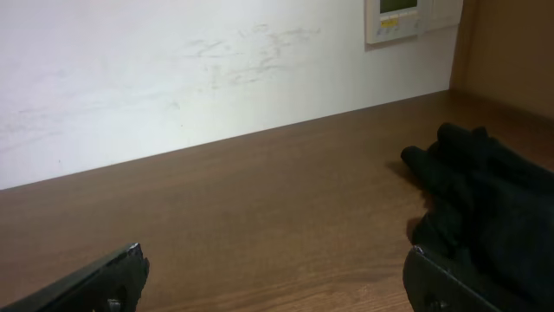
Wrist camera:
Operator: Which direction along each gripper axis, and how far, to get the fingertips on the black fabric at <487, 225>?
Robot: Right by 7.9 in; down by 3.9 in; forward by 5.6 in.
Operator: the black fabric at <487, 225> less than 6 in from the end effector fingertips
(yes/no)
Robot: No.
